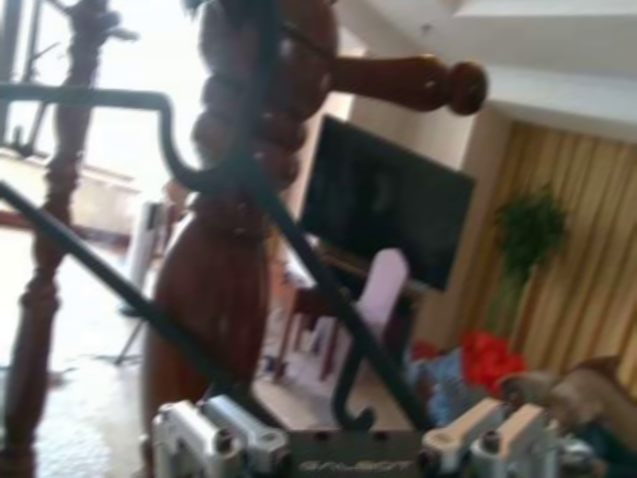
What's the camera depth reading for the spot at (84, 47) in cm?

90.5

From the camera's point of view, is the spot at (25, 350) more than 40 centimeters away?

Yes.

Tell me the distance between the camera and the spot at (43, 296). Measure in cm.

94.1

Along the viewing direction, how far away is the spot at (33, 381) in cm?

96.0

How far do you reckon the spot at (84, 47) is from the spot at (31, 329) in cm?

50.9

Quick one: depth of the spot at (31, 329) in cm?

94.0

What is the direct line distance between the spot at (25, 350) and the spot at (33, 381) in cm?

6.4

